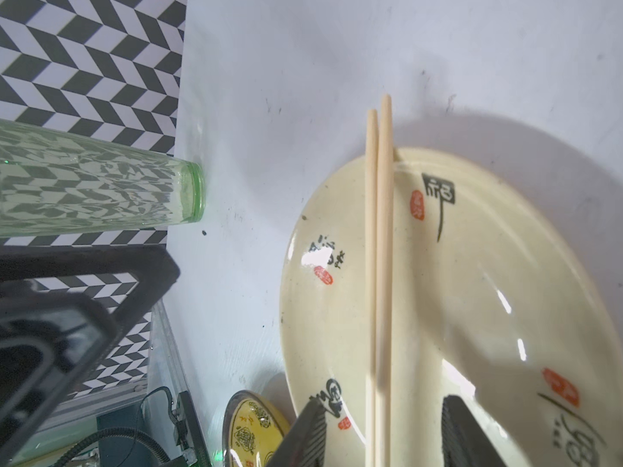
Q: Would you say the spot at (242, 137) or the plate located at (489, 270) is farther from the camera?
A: the spot at (242, 137)
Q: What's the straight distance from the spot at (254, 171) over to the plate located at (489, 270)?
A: 7.3 in
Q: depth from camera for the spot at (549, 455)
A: 2.6 in
